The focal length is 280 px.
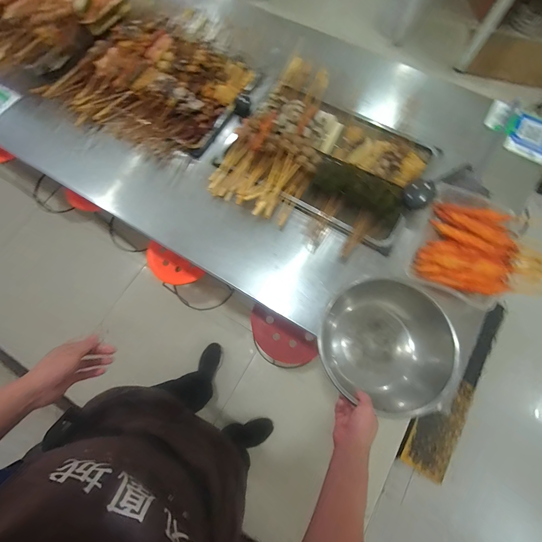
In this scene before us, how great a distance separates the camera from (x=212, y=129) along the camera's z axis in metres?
0.99

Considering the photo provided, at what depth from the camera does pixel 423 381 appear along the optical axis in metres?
0.65

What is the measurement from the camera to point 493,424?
5.775ft

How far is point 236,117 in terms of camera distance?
0.99 meters

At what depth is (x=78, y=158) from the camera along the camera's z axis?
4.929 feet

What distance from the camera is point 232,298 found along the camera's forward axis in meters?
1.64

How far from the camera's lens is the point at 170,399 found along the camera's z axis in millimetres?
818

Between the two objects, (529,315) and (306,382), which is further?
(529,315)

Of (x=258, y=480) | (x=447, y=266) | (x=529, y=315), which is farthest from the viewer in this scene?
(x=529, y=315)

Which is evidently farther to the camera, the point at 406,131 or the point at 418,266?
the point at 406,131

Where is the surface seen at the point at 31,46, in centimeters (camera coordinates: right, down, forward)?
(-86.3, -80.8, 101.2)

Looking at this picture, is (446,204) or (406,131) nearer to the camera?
(446,204)

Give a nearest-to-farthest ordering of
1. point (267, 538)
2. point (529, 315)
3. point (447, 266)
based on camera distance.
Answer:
point (447, 266) → point (267, 538) → point (529, 315)

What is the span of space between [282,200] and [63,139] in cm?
123.5

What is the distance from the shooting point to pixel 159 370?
1.55 meters

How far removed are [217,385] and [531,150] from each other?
1.62m

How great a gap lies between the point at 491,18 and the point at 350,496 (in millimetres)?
2790

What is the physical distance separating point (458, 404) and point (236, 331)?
122.0 centimetres

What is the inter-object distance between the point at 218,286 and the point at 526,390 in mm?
1930

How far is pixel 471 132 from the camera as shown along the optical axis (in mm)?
942

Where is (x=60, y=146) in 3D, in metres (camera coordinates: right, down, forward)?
(-1.042, -0.619, 1.395)

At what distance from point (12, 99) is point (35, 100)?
7.6cm

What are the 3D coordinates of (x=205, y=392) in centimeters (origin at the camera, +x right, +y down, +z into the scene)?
(-29.2, 54.0, 125.2)
